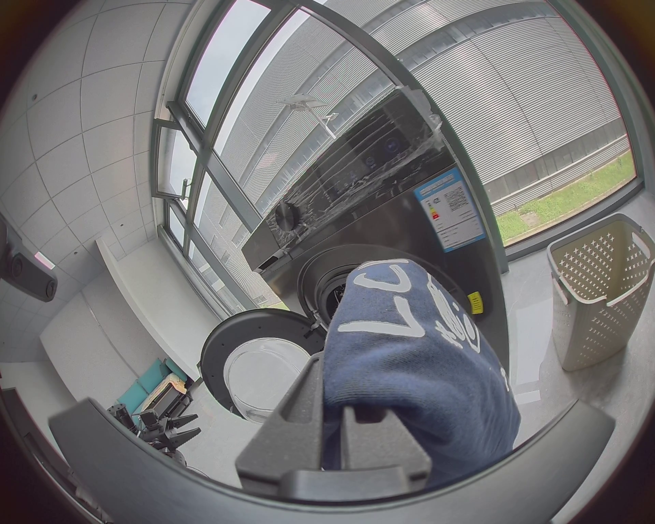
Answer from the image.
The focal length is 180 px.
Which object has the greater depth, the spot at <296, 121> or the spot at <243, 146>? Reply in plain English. The spot at <243, 146>, it's more distant.
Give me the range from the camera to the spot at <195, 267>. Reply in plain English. Roughly 3.246m.
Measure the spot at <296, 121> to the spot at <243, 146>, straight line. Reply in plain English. The distance is about 0.572m.
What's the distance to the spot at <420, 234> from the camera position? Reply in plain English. 0.249m.
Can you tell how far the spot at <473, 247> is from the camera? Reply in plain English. I'd estimate 0.215m.
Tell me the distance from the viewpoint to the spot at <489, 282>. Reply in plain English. It's about 0.226m away.
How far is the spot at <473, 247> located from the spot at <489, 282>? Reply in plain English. I get 0.074m.
